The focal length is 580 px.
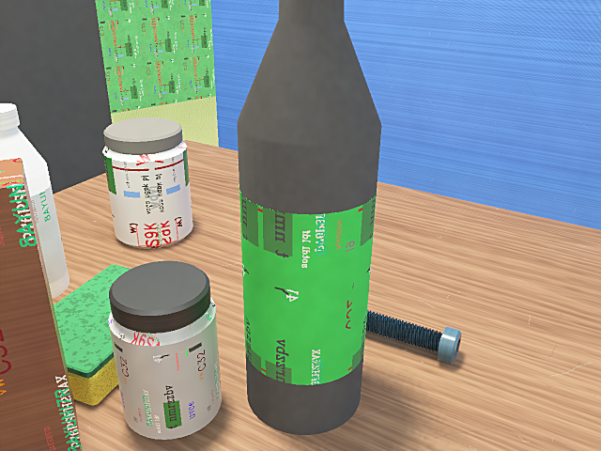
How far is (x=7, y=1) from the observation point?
743 mm

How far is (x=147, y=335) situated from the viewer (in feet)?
1.023

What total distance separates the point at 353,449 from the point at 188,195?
1.012ft

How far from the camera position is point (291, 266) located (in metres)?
0.300

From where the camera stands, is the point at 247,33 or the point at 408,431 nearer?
the point at 408,431

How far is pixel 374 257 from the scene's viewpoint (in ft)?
1.803

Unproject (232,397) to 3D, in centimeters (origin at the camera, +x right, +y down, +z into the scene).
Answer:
(-4.5, 11.4, 38.1)

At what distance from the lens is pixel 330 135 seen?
10.66 inches

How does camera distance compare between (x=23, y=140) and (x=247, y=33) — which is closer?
(x=23, y=140)

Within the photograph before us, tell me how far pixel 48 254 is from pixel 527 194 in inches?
21.96

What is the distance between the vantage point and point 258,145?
0.279 m

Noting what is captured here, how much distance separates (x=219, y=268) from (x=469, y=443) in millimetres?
269

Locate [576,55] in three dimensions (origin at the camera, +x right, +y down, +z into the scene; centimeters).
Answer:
(30.6, -18.8, 63.9)

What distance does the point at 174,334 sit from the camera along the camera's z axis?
314 mm

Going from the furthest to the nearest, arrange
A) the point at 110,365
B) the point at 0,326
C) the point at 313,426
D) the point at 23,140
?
the point at 23,140, the point at 110,365, the point at 313,426, the point at 0,326

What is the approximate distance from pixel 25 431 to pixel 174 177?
27.0 centimetres

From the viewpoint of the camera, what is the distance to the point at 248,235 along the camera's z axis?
0.311m

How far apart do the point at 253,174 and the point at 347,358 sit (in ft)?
0.413

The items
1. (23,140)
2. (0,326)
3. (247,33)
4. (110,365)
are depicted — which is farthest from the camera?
(247,33)

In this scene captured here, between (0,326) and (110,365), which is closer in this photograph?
(0,326)

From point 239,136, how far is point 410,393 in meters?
0.212

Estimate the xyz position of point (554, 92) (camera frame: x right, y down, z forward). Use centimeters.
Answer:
(29.3, -15.3, 66.4)

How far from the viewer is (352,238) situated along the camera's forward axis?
301mm
